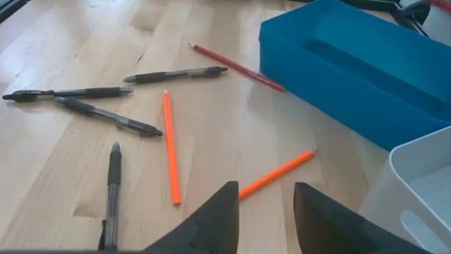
The side of the gripper that the scattered pens @ (109, 114) is on is the left.
